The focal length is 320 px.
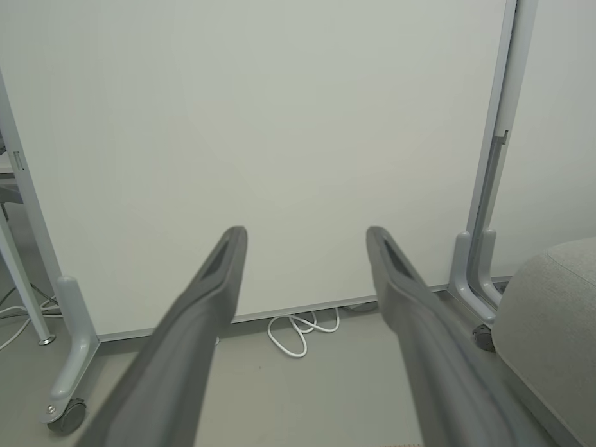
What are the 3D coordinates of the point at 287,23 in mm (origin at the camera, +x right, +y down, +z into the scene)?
(-19, -370, 561)

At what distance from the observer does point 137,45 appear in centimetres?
54.3

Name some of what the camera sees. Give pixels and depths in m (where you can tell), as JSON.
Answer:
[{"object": "partition panel", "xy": [239, 133], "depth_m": 0.626}, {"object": "looped cable", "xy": [297, 326]}, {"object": "caster", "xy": [69, 415], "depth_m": 0.619}]

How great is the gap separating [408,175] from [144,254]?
62.1 centimetres

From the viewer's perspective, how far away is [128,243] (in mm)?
684

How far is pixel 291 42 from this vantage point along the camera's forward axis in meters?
0.575

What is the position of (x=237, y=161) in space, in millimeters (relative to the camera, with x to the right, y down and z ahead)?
(-123, -128, 649)

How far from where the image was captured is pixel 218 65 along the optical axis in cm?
57.3

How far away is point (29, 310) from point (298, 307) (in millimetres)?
697

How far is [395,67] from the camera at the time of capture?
0.618m

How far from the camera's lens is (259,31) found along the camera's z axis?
560 mm

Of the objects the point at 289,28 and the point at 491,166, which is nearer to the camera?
the point at 289,28

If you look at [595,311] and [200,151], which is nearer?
[595,311]

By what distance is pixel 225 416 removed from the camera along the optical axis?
0.645m

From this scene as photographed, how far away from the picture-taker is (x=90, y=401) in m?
0.685

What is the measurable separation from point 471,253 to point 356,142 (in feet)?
1.581

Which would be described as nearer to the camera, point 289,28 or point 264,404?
point 289,28

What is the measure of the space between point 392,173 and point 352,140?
0.128 meters
